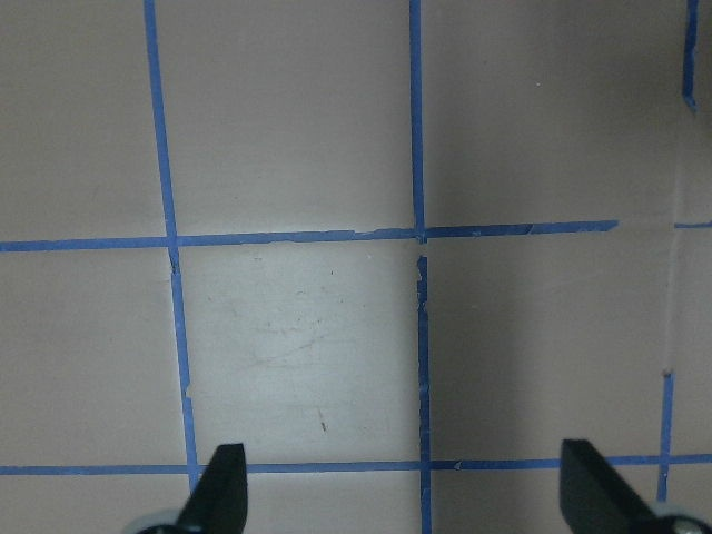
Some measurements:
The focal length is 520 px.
need distance the spot at pixel (315,494) to the spot at pixel (583,122)
Answer in cm. Leave out the unit. Answer: 44.3
need distance the spot at pixel (177,386) to the spot at pixel (92,392)
Answer in cm. Leave out the unit. Answer: 8.7
need distance the spot at pixel (95,258) to the spot at pixel (612,219)
Answer in cm. Leave out the unit. Answer: 49.0
camera to the spot at pixel (583,122) distance pls
Answer in cm. Leave out the unit. Answer: 46.5
What's the distance from my viewpoint to the spot at pixel (612,219)? Answer in cm. Leave out the unit. Answer: 47.7
